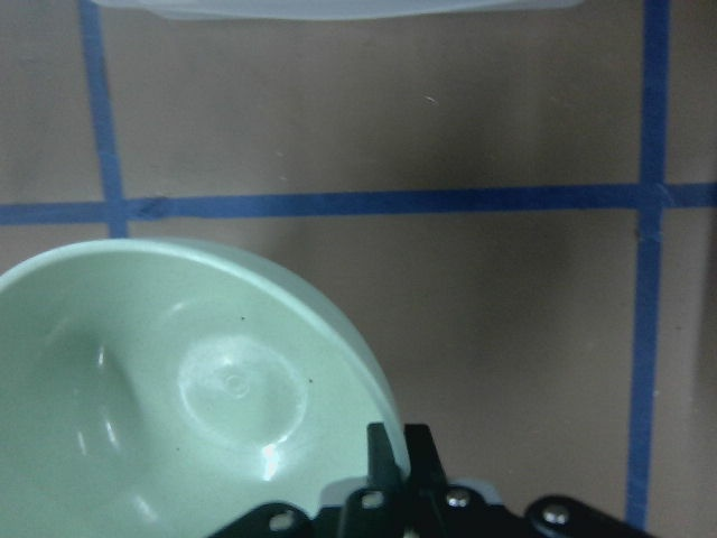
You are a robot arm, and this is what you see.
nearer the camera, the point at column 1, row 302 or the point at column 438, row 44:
The point at column 1, row 302.
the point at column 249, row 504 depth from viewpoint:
201 mm.
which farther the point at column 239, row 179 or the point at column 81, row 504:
The point at column 239, row 179.
